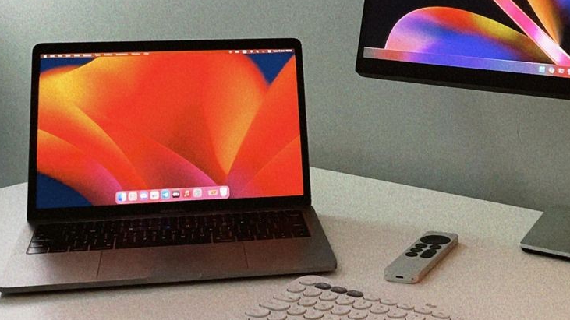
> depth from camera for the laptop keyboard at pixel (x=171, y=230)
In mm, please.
1620 mm
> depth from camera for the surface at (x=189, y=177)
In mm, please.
1680 mm
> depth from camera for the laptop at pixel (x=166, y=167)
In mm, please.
1677 mm
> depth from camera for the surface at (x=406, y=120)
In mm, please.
1914 mm
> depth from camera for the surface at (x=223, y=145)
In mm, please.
1695 mm
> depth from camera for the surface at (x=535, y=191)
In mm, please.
1812 mm
